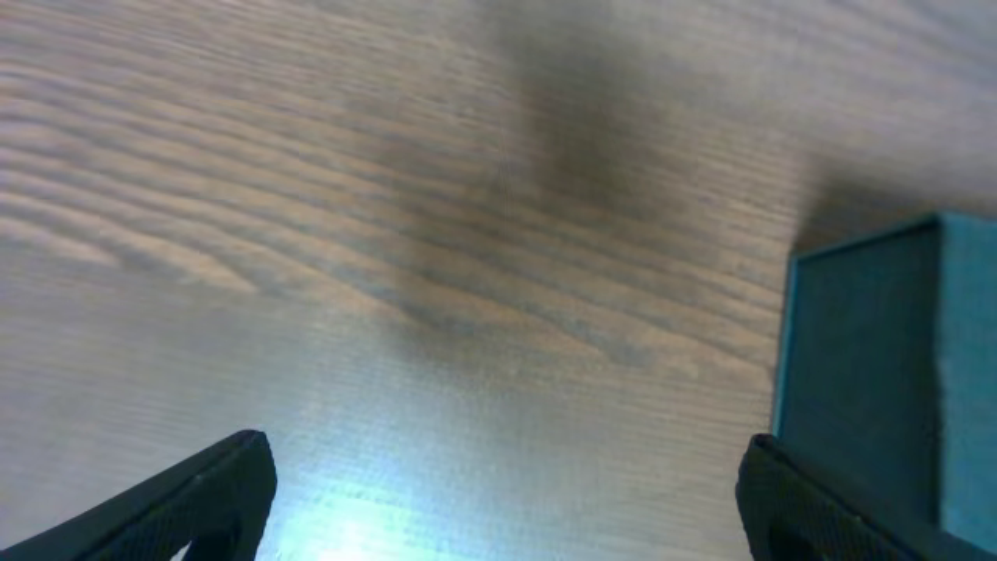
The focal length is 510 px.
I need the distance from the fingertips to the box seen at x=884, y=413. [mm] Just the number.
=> 156
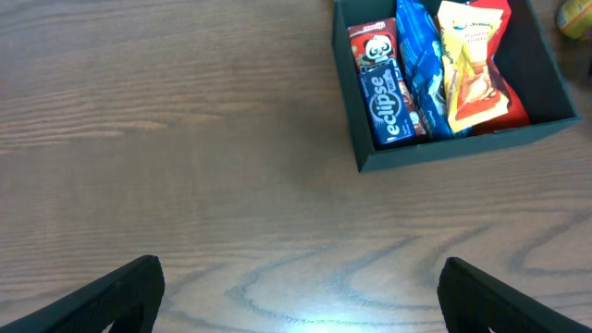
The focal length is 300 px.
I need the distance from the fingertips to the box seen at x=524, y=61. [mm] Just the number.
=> 371
